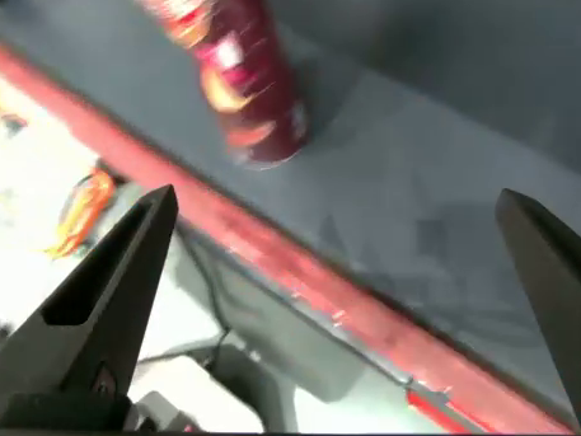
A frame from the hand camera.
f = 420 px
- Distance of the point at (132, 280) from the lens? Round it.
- about 10cm
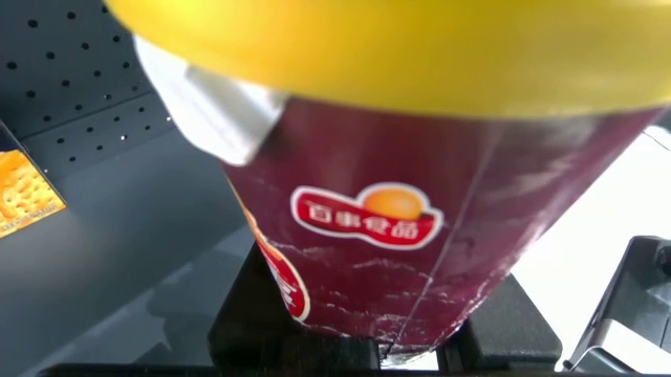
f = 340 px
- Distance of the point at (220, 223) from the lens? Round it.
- about 34cm
